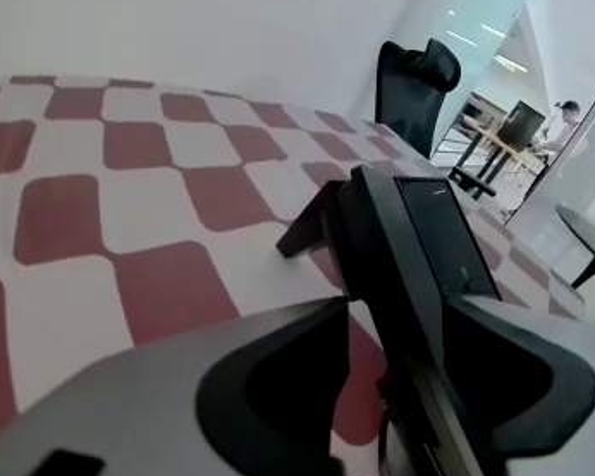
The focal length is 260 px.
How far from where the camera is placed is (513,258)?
1.039ft

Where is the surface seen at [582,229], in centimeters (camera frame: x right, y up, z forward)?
(137.2, -5.5, 79.5)

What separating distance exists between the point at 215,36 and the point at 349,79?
25.13 inches

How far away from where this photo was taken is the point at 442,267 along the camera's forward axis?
142 mm

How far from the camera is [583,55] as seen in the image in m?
0.887

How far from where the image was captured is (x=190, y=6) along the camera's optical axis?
62.3 cm

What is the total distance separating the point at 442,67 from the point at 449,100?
0.968 m

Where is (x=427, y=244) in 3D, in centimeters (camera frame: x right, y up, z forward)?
(7.5, -0.7, 14.2)

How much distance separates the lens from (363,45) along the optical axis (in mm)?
936

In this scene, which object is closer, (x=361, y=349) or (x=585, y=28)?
(x=361, y=349)

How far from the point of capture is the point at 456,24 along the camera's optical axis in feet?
3.144

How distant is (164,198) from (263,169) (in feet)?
0.365

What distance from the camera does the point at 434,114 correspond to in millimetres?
980

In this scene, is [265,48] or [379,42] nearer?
[265,48]

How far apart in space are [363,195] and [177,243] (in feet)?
0.464

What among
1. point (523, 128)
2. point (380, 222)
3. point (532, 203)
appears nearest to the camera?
point (380, 222)

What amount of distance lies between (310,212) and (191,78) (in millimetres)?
910

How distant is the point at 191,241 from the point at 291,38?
37.59 inches

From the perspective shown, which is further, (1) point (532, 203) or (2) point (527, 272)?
(1) point (532, 203)

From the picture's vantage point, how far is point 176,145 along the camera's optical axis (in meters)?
0.271

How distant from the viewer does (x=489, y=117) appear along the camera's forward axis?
7.087 ft

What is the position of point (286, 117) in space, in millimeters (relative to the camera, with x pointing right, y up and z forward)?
(-27, 194, 410)

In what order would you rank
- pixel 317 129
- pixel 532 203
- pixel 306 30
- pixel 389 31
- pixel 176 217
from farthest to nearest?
1. pixel 532 203
2. pixel 389 31
3. pixel 306 30
4. pixel 317 129
5. pixel 176 217
